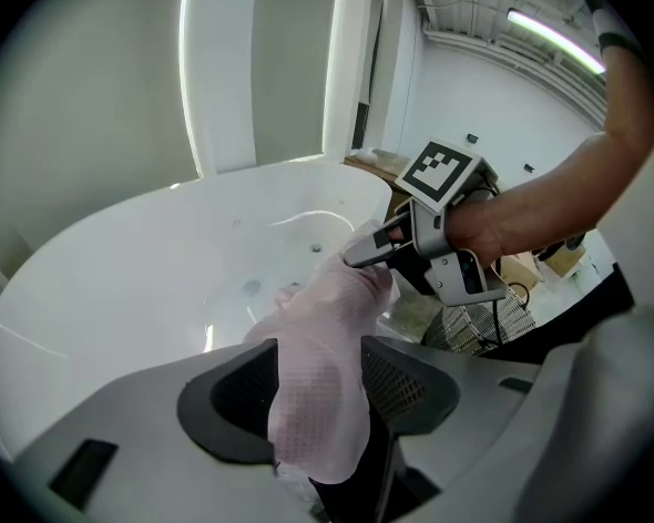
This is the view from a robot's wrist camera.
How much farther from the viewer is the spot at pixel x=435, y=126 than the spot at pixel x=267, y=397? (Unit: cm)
Approx. 199.5 centimeters.

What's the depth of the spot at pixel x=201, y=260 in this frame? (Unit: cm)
Approx. 55.2 centimeters.

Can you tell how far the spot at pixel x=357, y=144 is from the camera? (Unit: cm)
Approx. 178.0 centimeters.

